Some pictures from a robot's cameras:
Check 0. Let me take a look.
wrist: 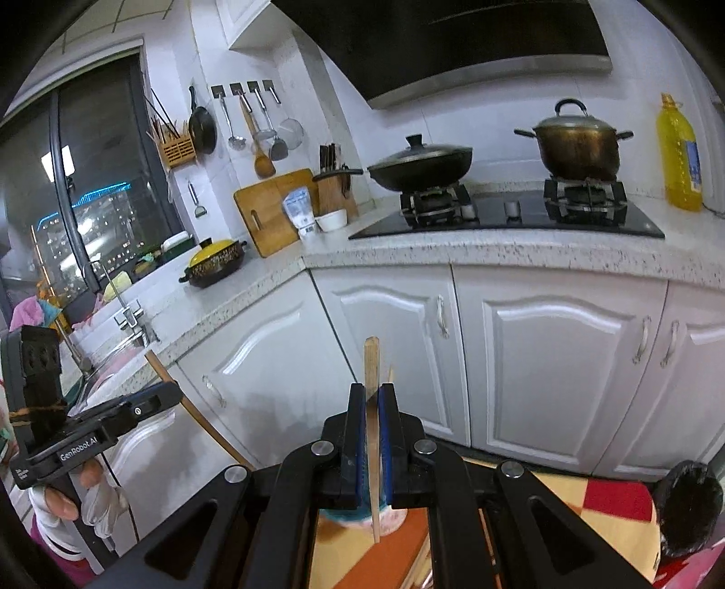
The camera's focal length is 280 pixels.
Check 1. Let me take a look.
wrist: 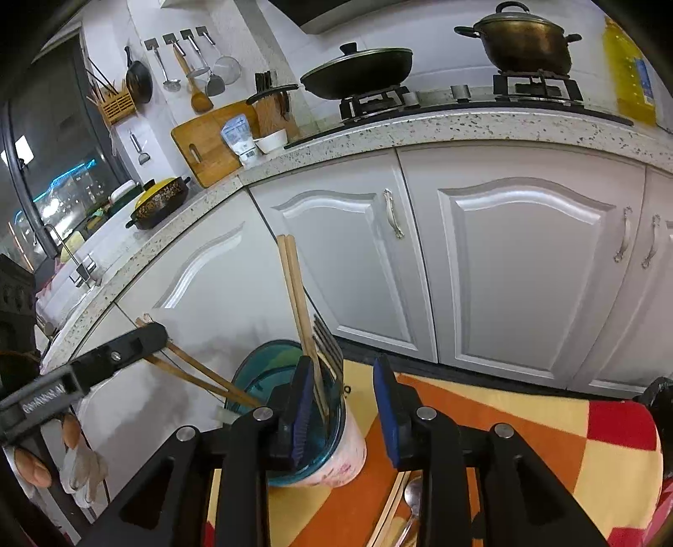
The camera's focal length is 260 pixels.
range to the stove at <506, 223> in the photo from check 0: 47.4 cm
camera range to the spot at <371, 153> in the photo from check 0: 105.7 cm
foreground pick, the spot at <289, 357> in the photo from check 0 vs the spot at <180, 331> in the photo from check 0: the spot at <180, 331> in the photo from check 0
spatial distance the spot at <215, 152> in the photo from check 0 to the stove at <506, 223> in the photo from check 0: 108.6 cm
